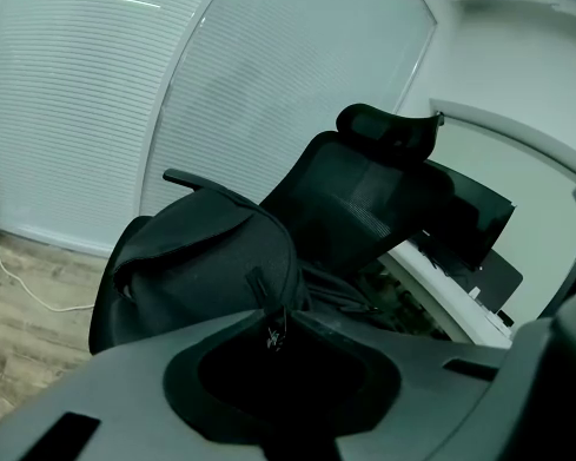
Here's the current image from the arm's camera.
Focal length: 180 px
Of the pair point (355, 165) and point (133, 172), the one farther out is point (133, 172).
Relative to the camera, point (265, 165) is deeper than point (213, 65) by 35.3 centimetres.
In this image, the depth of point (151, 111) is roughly 51.6 centimetres.
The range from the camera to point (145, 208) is 72.5 centimetres.
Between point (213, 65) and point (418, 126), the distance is 75.7 centimetres.
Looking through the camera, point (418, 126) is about 35.8 centimetres away.
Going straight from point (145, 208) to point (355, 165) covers 93.2 centimetres.
